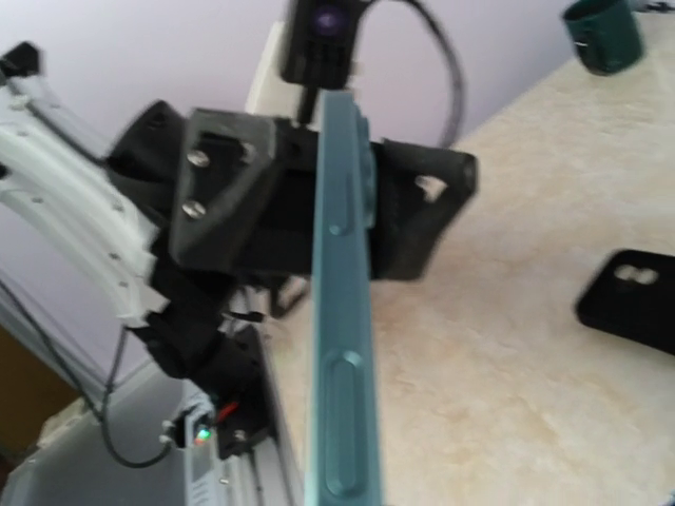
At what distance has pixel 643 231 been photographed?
1.357 feet

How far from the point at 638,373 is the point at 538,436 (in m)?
0.081

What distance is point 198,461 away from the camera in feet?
1.773

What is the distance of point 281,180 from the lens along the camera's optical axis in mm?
232

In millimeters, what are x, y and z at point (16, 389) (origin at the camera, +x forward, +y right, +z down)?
(1432, -936, 404)

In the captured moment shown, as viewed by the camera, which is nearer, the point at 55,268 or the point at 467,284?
the point at 467,284

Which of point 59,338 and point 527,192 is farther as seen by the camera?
point 59,338

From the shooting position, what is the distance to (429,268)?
560mm

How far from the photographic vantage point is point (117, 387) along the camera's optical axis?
0.792 m

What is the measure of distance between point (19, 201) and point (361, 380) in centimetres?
45.1

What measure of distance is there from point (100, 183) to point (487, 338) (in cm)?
32.6

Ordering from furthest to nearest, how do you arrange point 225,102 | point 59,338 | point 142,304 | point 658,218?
point 59,338, point 225,102, point 142,304, point 658,218

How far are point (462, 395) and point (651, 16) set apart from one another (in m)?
0.633

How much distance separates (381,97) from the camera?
71.8cm

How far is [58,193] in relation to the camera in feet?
1.205

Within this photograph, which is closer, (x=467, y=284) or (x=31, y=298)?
(x=467, y=284)

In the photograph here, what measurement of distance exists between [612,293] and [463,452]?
166 millimetres

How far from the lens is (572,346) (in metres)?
0.380

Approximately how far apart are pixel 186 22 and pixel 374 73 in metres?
0.255

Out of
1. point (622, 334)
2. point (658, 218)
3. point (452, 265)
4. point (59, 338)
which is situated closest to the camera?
point (622, 334)

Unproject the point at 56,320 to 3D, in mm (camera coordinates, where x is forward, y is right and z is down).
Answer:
(749, -412, 101)

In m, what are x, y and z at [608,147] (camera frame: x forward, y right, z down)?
(0.524, 0.290, -0.112)

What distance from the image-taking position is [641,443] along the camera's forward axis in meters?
0.294
